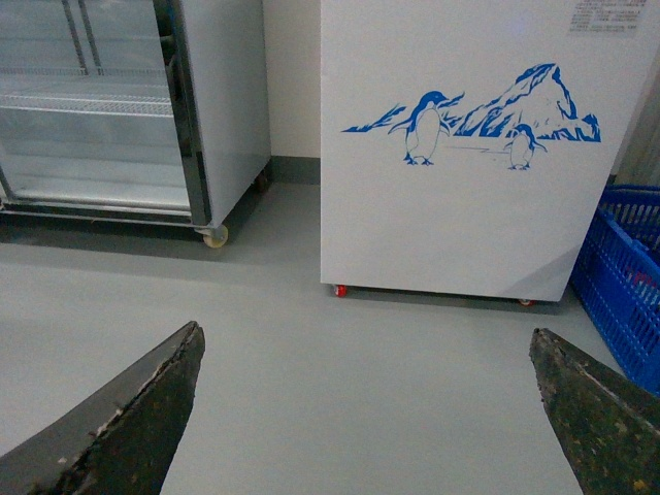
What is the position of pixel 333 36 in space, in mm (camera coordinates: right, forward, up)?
(6, 645, 342)

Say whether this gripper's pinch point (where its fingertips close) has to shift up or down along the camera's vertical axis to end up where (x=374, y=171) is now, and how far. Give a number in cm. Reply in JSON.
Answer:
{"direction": "up", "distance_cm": 17.1}

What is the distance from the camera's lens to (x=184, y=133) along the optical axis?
0.855m

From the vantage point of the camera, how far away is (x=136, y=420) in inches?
2.81

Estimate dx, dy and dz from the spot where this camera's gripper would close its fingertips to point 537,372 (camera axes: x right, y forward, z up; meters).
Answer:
(0.041, -0.004, -0.007)

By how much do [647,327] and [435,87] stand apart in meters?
0.544

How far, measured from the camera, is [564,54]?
2.015 feet

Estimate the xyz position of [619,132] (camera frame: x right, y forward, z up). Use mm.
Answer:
(472, 664, 197)

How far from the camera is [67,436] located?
6.3 centimetres

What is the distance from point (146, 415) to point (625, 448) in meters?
0.085

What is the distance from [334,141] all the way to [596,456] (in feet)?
2.297

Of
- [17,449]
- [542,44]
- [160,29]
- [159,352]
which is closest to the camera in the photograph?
[17,449]

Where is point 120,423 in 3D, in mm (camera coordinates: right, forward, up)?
(-34, 67, -28)

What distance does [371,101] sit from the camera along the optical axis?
688 millimetres

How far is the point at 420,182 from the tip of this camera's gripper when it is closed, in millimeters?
688

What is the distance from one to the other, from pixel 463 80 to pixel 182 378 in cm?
68.5

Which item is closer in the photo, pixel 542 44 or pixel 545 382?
pixel 545 382

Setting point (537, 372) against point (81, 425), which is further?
point (537, 372)

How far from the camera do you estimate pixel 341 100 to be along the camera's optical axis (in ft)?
2.280

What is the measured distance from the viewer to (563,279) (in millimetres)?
830

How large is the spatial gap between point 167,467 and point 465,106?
0.700 m

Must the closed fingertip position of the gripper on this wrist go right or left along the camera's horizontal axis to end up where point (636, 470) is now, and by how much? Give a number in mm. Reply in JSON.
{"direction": "right", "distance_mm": 43}

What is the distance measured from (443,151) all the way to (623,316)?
447 millimetres

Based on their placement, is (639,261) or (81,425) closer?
(81,425)

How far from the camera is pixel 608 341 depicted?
0.774 m

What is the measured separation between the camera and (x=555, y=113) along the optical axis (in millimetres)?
660

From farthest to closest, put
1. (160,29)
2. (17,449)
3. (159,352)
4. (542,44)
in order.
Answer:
(160,29)
(542,44)
(159,352)
(17,449)
